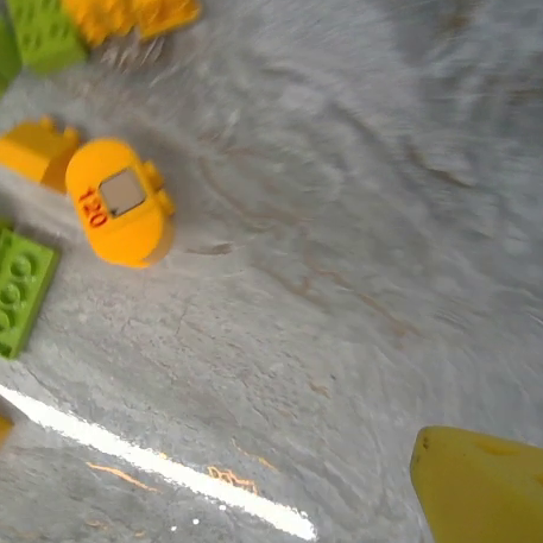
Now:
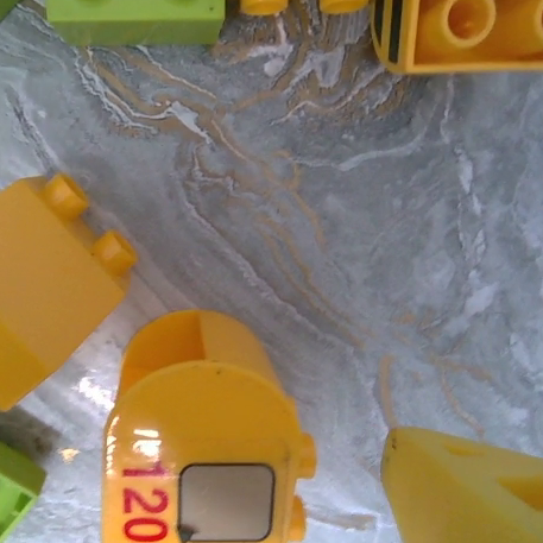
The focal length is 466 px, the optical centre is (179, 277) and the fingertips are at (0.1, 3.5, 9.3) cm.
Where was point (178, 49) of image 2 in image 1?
[77, 67]
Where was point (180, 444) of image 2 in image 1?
[94, 176]
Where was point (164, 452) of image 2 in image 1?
[90, 182]
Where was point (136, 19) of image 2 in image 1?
[51, 53]
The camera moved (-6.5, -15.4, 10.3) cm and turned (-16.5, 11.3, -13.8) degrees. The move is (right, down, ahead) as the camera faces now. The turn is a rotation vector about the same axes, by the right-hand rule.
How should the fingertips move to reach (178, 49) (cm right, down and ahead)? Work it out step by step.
In image 1: (77, 67)
Lens distortion: small
Corrected for the turn = (77, 67) rotated by (16.5, -11.3, 13.8) degrees = (30, -184)
Disparity in y = -184 - 49 = -233 px
Pixels from centre = -184 - 277 = -461 px
Depth = (focal length × move down - pixels from centre × move ahead) / disparity = (466 × (-15.4) - (-461) × 10.3) / (-233) = (-7176.4 - (-4748.3)) / (-233) = -2428.1 / (-233) = 10.4 cm
Right of the camera = (x - centre x) × depth / focal length = (178 - 179) × 10.4 / 466 = 0.0 cm
Down from the camera = (y - centre y) × depth / focal length = (49 - 277) × 10.4 / 466 = -5.1 cm
From the fingertips = (right, down, depth) - fingertips = (0.0, -5.1, 10.4) - (0.1, 3.5, 9.3) = (-0.1, -8.6, 1.1) cm
Is that point where the fingertips would close? no
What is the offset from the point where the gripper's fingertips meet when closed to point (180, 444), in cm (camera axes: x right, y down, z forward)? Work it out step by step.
In image 1: (94, 176)
Lens distortion: small
Corrected for the turn = (94, 176) rotated by (16.5, -11.3, 13.8) degrees = (28, -23)
Disparity in y = -23 - 444 = -467 px
Pixels from centre = -23 - 277 = -300 px
Depth = (focal length × move down - pixels from centre × move ahead) / disparity = (466 × (-15.4) - (-300) × 10.3) / (-467) = (-7176.4 - (-3090)) / (-467) = -4086.4 / (-467) = 8.8 cm
Right of the camera = (x - centre x) × depth / focal length = (180 - 179) × 8.8 / 466 = 0.0 cm
Down from the camera = (y - centre y) × depth / focal length = (444 - 277) × 8.8 / 466 = 3.2 cm
From the fingertips = (right, down, depth) - fingertips = (0.0, 3.2, 8.8) - (0.1, 3.5, 9.3) = (-0.1, -0.3, -0.5) cm
Is that point where the fingertips would close? yes
